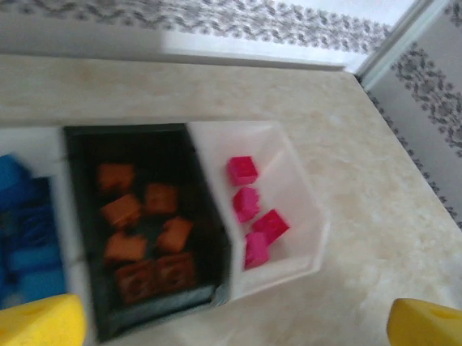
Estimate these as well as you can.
gripper close to the white bin at [301, 174]: should it move right or left to back off?
Left
To get the black bin at [75, 211] over to the white bin at [301, 174], would it have to move closer to the camera or farther from the camera?
Farther
Pick the black bin at [75, 211] as your reference: is the white bin at [301, 174] to the left or to the right in the frame?
Right
